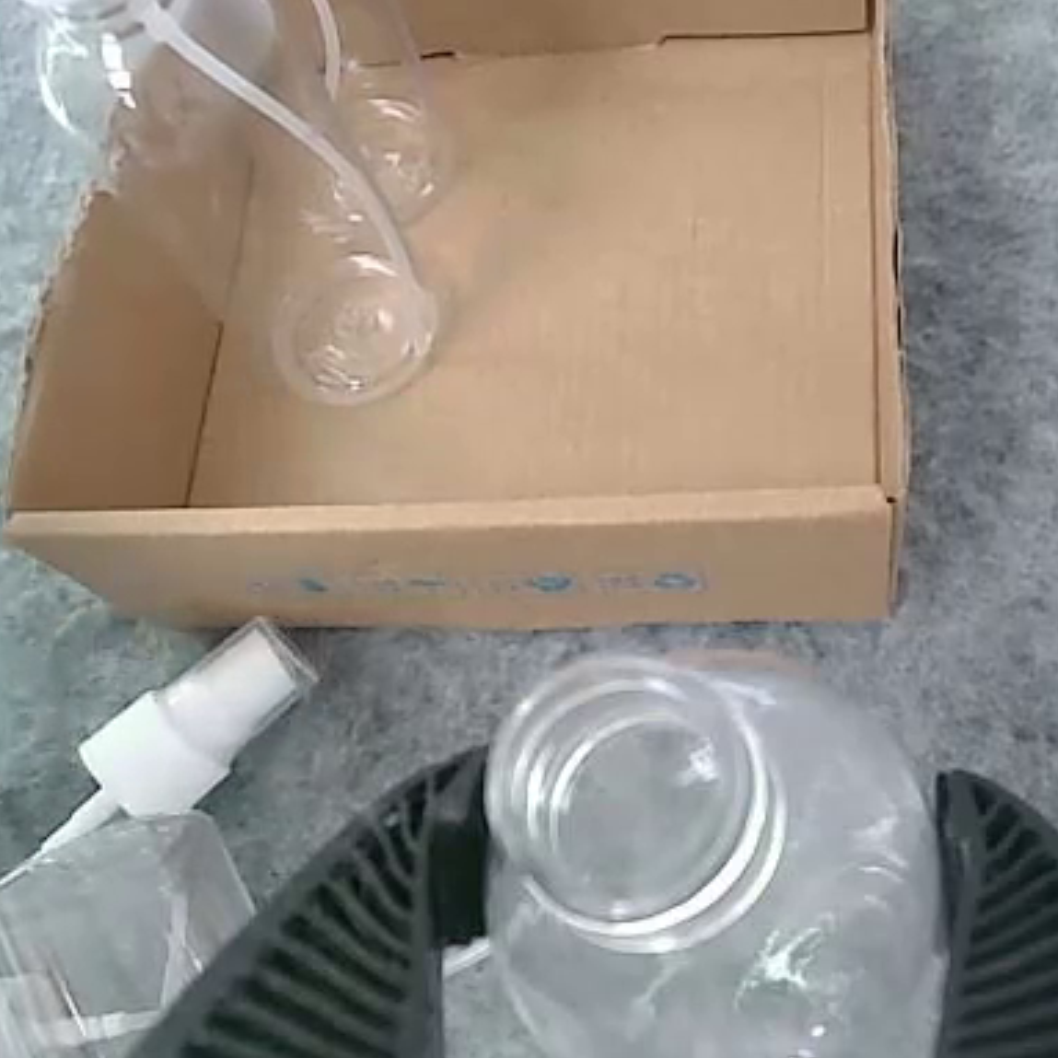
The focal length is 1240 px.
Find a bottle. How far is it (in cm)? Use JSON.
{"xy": [716, 890], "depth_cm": 12.4}
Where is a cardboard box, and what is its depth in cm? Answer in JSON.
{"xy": [647, 429], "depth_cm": 34.4}
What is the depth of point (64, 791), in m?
0.328
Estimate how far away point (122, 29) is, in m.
0.242
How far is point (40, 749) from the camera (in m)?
0.334
